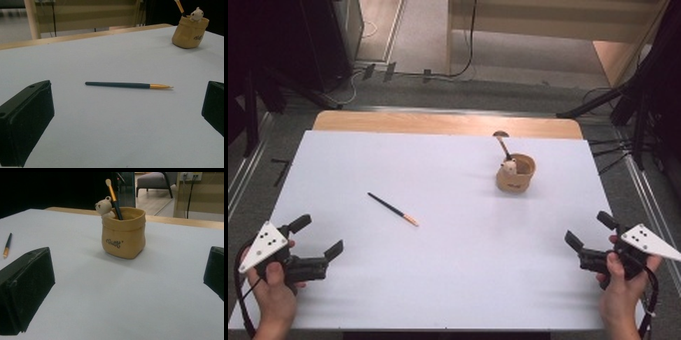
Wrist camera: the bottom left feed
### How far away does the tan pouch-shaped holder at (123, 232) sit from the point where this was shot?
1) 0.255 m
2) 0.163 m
1)

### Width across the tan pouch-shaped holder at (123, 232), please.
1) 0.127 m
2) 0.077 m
2)

